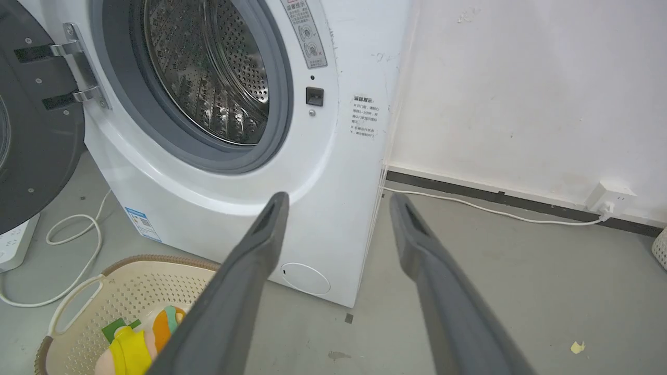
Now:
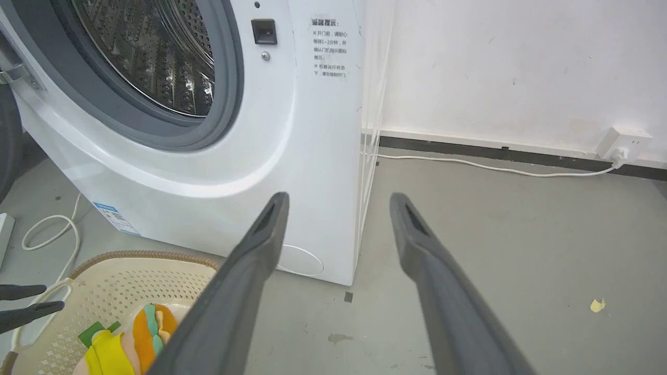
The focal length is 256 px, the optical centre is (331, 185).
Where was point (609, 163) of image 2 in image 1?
[597, 216]
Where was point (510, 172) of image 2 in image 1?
[505, 215]
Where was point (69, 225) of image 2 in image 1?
[92, 225]
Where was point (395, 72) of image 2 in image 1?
[406, 116]
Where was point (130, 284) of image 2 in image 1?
[151, 286]
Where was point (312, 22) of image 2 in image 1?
[354, 98]
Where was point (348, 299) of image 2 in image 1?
[348, 320]
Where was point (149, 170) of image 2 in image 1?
[188, 185]
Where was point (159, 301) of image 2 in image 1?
[176, 305]
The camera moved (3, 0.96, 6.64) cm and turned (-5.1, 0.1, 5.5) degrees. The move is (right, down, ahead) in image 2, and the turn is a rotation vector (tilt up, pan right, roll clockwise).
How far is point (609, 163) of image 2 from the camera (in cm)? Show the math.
Match in image 1: (597, 216)
Lens distortion: too large to triangulate
Estimated depth ≈ 71.3 cm
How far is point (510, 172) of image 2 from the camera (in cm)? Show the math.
Match in image 1: (505, 215)
Lens distortion: small
Without the rotation = (505, 215) rotated by (5.1, -0.1, -5.5) degrees = (505, 175)
Disparity in x = 505 - 510 = -5 px, too small to triangulate
Estimated depth ≈ 77.1 cm
